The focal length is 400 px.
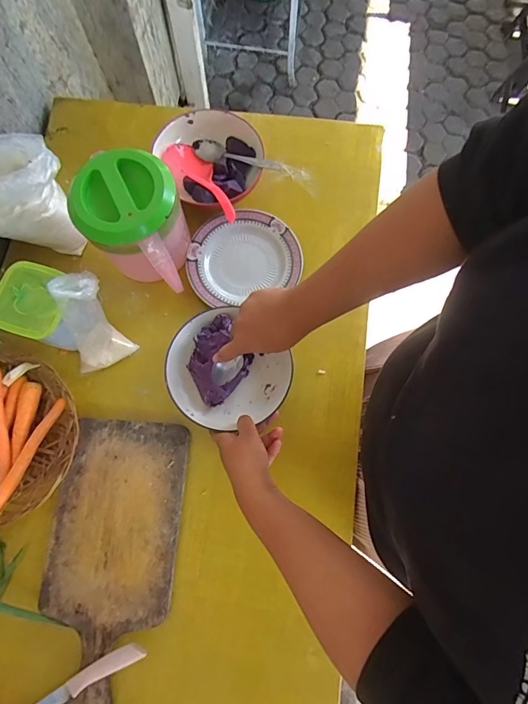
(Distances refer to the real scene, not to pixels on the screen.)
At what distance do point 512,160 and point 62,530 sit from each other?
0.628 m

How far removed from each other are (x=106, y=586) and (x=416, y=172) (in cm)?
173.1

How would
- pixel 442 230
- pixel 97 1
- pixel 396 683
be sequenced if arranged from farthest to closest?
pixel 97 1 → pixel 442 230 → pixel 396 683

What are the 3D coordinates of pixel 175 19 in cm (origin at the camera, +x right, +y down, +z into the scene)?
(-22.2, -82.9, 100.3)

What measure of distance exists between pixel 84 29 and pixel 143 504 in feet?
3.190

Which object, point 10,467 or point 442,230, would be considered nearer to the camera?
point 442,230

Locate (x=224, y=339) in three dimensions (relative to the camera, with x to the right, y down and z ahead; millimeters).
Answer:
(-56, -18, 566)

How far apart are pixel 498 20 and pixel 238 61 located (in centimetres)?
125.1

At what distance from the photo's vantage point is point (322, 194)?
67.6 cm

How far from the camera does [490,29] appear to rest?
186.8cm

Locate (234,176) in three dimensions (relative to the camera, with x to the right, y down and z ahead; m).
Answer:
(-0.048, -0.282, 0.646)

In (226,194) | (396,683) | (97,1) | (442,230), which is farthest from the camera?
(97,1)

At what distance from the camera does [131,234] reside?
51.5 cm

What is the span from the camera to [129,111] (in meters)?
0.739

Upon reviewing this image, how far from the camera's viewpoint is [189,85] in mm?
1167

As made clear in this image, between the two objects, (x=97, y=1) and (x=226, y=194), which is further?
(x=97, y=1)

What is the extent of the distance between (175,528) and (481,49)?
2.345m

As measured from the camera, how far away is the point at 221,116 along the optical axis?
2.174ft

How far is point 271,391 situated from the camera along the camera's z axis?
1.890ft

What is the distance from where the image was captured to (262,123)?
70.4 cm

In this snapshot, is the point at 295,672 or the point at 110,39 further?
the point at 110,39

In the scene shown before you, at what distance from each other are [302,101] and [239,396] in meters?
1.608

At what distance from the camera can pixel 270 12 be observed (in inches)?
70.90
